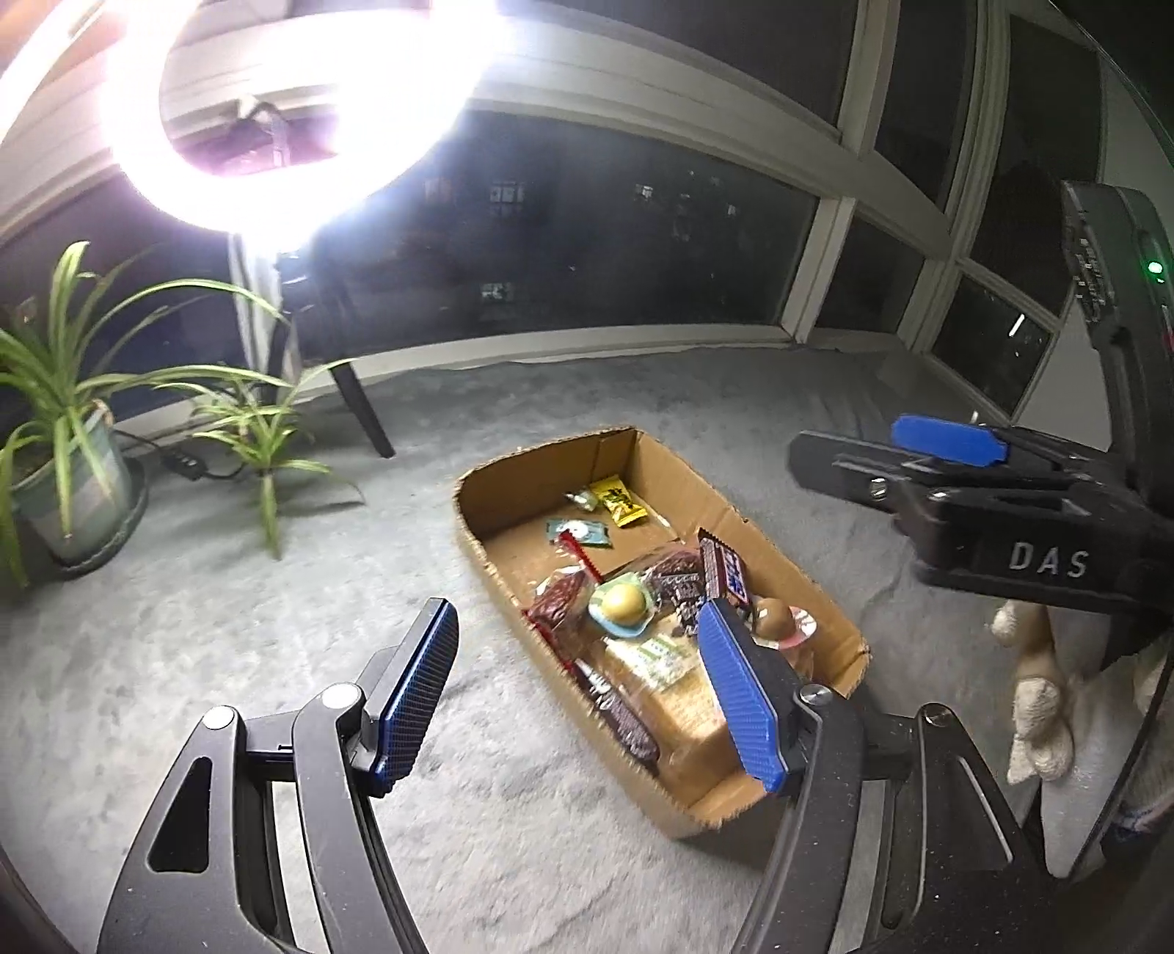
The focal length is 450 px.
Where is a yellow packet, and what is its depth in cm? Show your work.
Position in the image: (613, 494)
Edge pixels: (604, 480), (633, 521)
Span in pixels = √((633 − 604)² + (521 − 480)²) = 50 px
Actual span ≈ 4.3 cm
Depth = focal length × actual span / span in pixels = 450 × 4.3 / 50 = 38.7 cm
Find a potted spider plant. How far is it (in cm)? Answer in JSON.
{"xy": [254, 428], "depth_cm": 27.4}
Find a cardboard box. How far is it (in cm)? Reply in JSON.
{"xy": [507, 498], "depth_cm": 32.9}
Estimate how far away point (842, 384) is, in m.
0.71
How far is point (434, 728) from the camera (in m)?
0.23
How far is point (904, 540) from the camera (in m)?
0.41
